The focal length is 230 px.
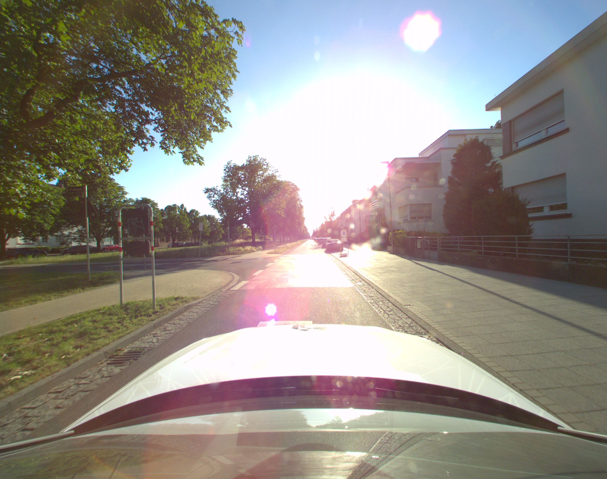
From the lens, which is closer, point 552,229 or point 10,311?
point 10,311

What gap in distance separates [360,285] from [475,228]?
19.9 ft

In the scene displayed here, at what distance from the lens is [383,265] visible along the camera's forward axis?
1117 centimetres

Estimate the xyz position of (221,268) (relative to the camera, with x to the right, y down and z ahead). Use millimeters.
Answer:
(-4979, 1713, 13125)

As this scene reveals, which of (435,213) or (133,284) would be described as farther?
(435,213)

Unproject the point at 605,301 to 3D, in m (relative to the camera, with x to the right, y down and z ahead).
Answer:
(5.47, 1.16, 4.18)

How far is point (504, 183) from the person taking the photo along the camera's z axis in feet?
35.9

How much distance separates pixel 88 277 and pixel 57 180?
335cm

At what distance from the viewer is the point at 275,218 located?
50997mm

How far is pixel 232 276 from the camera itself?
32.4 feet

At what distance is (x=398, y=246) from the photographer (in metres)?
16.8

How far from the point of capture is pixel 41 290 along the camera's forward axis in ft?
21.1

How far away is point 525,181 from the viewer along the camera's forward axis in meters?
9.94

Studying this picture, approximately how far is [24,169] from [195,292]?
5116 millimetres

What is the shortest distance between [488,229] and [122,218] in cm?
1189

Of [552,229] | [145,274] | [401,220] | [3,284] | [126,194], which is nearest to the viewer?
[3,284]

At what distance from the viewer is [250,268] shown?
12500 millimetres

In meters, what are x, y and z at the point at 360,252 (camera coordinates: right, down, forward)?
(4.70, 1.27, 20.33)

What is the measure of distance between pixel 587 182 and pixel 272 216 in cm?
4876

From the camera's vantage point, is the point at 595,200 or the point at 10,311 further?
the point at 595,200

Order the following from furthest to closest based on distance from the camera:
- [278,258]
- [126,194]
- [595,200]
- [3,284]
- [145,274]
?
[126,194], [278,258], [145,274], [595,200], [3,284]

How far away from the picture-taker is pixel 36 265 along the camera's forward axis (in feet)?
62.2

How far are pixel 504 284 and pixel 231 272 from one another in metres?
10.5
